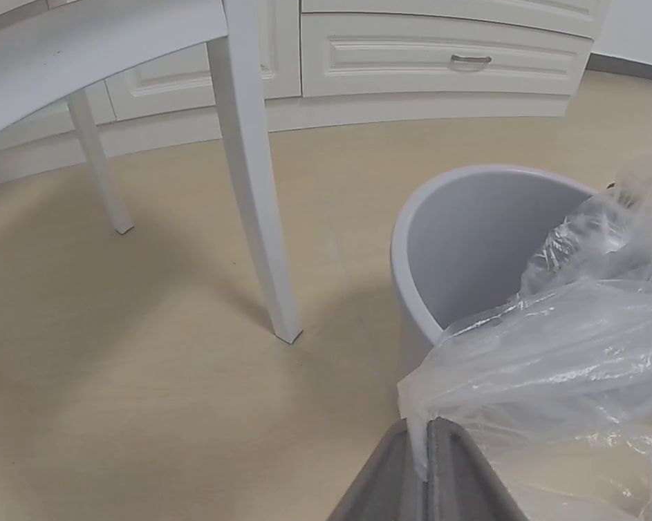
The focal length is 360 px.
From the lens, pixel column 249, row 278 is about 521 mm away.
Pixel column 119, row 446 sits 365 mm from the camera.
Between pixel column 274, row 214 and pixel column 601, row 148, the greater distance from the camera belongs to pixel column 601, row 148.
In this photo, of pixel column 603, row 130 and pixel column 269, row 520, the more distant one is pixel column 603, row 130.
